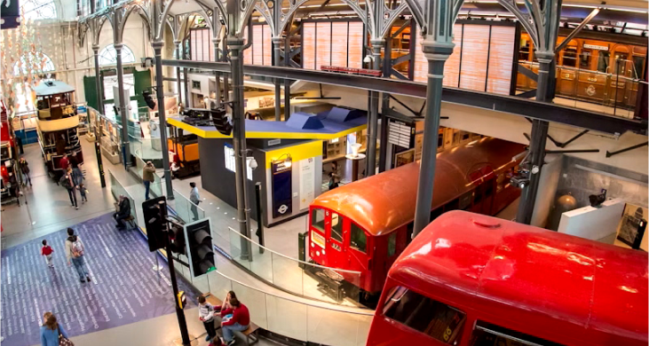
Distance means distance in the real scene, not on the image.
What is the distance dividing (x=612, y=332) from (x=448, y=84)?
10.1m

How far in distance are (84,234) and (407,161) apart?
36.6ft

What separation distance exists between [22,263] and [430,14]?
42.5ft

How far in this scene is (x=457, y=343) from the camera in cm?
564

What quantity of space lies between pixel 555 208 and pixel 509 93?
350cm

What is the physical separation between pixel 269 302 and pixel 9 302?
683 cm

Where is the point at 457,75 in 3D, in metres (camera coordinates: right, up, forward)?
(3.89, 2.84, 13.75)

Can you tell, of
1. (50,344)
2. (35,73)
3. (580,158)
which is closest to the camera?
(50,344)

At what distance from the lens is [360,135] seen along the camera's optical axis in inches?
795

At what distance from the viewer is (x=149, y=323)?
35.0ft

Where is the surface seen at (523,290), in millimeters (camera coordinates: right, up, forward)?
(2316, -1370, 5477)

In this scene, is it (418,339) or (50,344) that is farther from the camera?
(50,344)

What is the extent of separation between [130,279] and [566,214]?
424 inches

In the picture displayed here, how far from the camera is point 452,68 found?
13.9m

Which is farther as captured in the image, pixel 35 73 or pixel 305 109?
pixel 35 73

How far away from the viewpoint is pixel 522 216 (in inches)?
461

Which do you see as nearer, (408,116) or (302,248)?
(302,248)

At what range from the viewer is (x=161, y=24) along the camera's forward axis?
1648 centimetres

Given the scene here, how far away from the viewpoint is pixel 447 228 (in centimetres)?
718

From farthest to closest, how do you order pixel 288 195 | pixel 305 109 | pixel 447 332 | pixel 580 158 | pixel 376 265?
pixel 305 109, pixel 288 195, pixel 580 158, pixel 376 265, pixel 447 332

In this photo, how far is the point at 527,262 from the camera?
6.05 metres

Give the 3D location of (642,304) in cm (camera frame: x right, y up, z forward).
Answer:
(347, -144, 514)

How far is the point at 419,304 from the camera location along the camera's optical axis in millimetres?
6105
